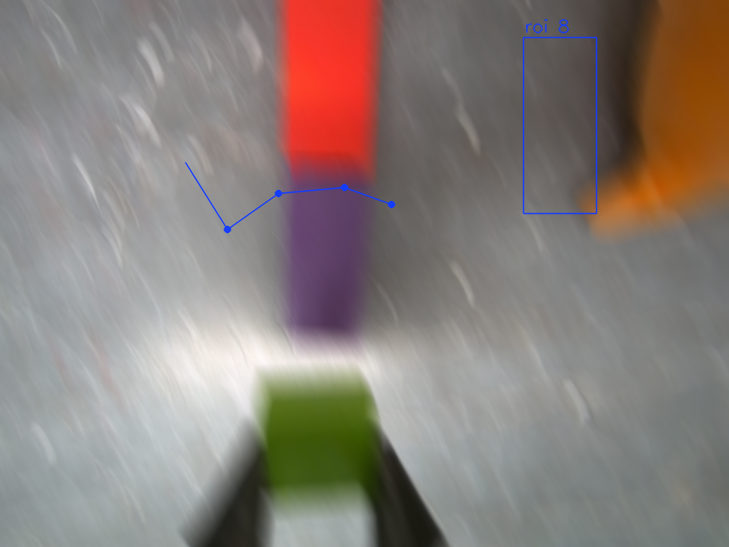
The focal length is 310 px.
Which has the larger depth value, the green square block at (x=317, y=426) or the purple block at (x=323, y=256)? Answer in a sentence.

Of the green square block at (x=317, y=426) and the purple block at (x=323, y=256), the one with the larger depth is the purple block.

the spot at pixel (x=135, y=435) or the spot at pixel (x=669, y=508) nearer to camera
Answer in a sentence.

Of the spot at pixel (x=135, y=435) and the spot at pixel (x=669, y=508), the lower depth value goes to the spot at pixel (x=135, y=435).

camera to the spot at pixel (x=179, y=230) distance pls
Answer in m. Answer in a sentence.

The spot at pixel (x=179, y=230) lies at roughly 0.117 m from the camera.

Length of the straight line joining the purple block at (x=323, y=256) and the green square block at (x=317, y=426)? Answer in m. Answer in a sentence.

The distance of the purple block at (x=323, y=256) from the green square block at (x=317, y=426) is about 0.054 m.

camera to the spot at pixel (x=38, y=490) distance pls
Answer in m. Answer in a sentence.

The photo places the spot at pixel (x=38, y=490) at a depth of 0.135 m.

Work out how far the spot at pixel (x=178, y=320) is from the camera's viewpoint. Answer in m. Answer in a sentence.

Relative to the camera, the spot at pixel (x=178, y=320) sits at a depth of 0.125 m.

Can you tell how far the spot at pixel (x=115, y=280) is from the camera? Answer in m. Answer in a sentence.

The spot at pixel (x=115, y=280) lies at roughly 0.117 m from the camera.

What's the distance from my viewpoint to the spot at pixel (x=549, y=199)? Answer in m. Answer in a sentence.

Measured from the camera, the spot at pixel (x=549, y=199) is 0.133 m away.

